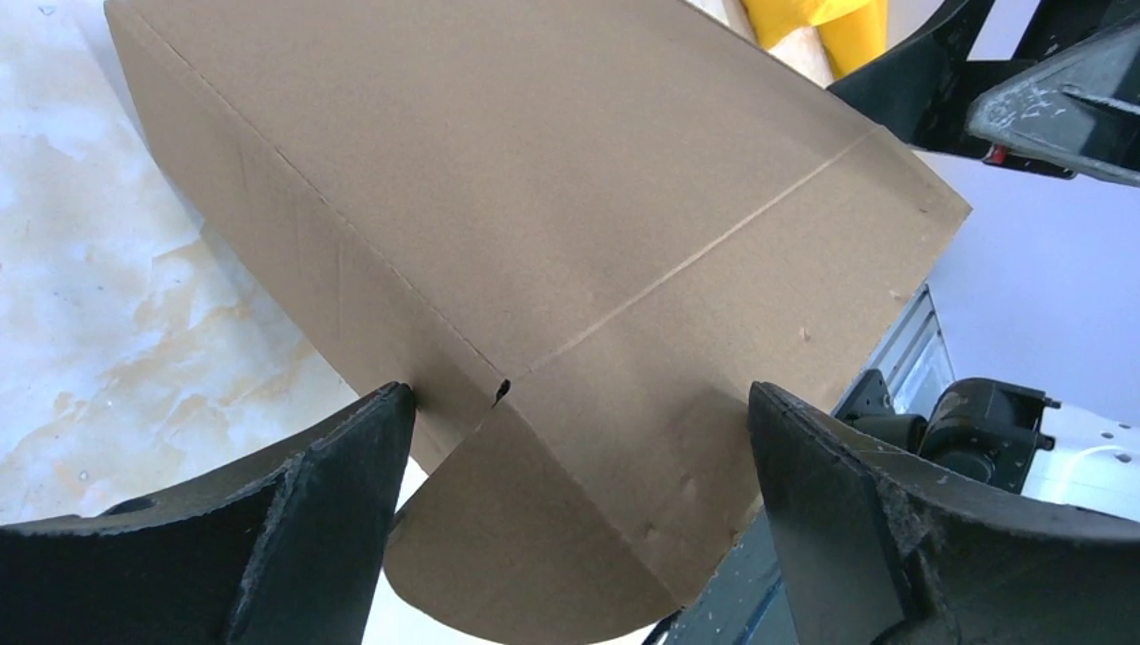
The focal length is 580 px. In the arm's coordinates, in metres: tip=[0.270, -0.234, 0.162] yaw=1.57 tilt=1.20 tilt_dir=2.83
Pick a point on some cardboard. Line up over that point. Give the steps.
Cardboard: at (539, 195)
Where the gripper would land: (579, 397)
Error right in the picture ≈ -0.007 m
Error up in the picture ≈ 0.058 m
Picture right, in the arm's axes = (cos(yaw), sin(yaw)) = (cos(1.57), sin(1.57)) = (0.001, 1.000)
Picture up, in the arm's axes = (-sin(yaw), cos(yaw)) = (-1.000, 0.001)
Move = error right × picture right + error up × picture up = -0.007 × (0.001, 1.000) + 0.058 × (-1.000, 0.001) = (-0.058, -0.007) m
Target = tip + move = (0.270, -0.234) + (-0.058, -0.007) = (0.212, -0.241) m
Distance to move = √((-0.058)² + (-0.007)²) = 0.058 m
Lined up before the move (within 0.02 m)? 0.058 ≥ 0.02, so no
